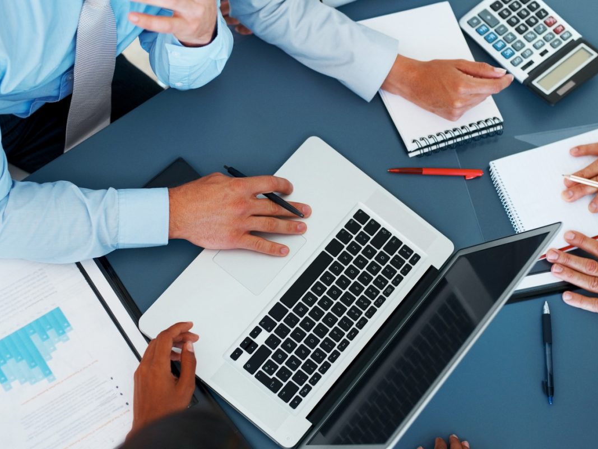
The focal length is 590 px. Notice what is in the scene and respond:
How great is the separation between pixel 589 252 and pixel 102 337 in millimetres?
865

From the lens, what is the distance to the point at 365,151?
112 cm

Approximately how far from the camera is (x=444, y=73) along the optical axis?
1093 mm

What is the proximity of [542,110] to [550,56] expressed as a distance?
11 centimetres

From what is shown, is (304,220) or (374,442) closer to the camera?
(374,442)

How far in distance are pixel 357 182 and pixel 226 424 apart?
1.54ft

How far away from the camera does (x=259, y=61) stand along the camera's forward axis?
3.88 feet

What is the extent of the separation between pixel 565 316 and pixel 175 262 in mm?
702

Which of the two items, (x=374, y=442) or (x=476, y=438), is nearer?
(x=374, y=442)

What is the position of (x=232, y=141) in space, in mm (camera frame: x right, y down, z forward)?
(-124, -156, 1126)

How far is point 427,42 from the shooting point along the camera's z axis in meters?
1.18

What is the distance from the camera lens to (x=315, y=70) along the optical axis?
1172 millimetres

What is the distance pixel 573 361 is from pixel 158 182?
0.81m

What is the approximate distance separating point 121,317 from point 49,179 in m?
0.29

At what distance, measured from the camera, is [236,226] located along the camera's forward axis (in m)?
1.01

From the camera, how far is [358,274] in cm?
102

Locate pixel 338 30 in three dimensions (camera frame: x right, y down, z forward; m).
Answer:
(0.08, -0.37, 1.13)

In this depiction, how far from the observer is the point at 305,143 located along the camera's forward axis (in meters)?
1.10

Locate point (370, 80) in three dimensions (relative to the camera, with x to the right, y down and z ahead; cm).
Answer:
(14, -27, 112)

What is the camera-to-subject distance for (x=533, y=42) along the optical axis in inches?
45.4
